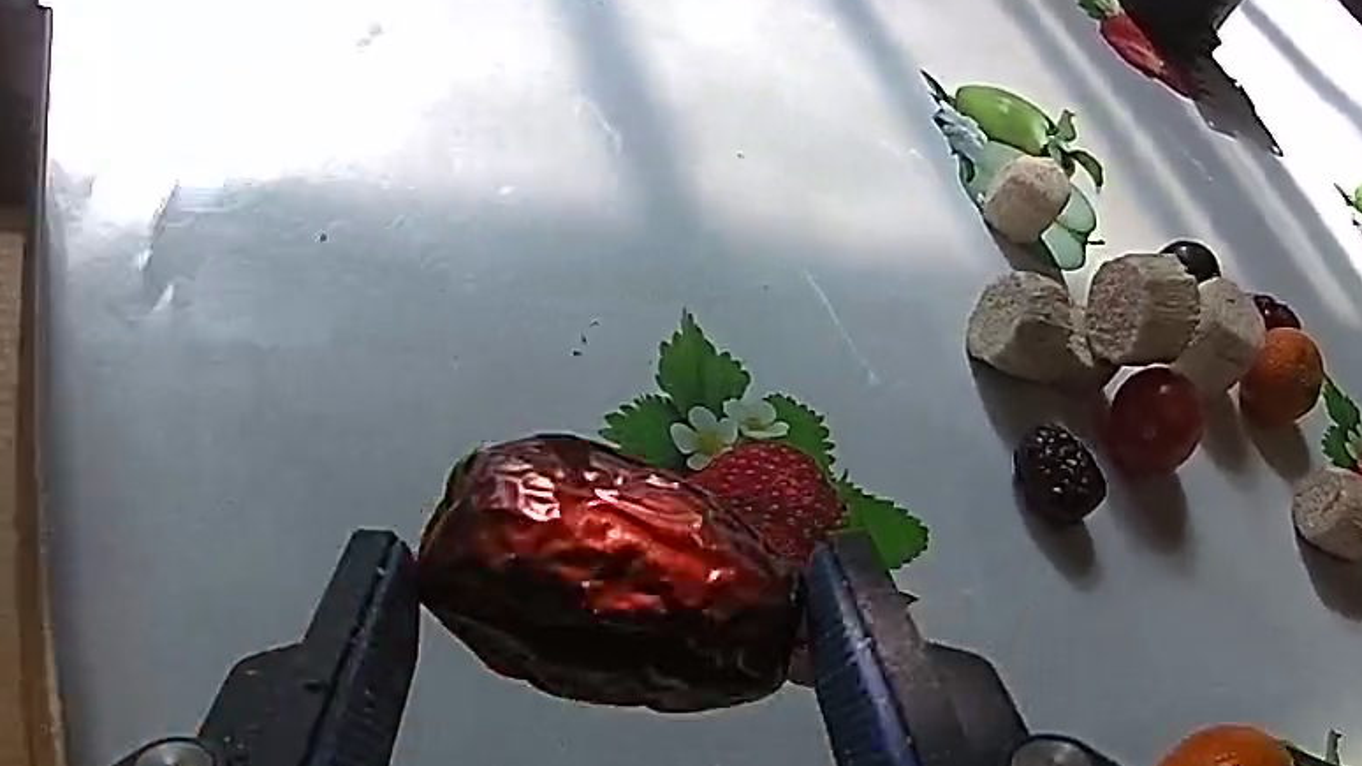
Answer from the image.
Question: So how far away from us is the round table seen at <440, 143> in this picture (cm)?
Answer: 28.0

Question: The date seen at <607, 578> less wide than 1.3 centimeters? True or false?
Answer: false

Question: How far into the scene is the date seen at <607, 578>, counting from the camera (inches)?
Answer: 4.4

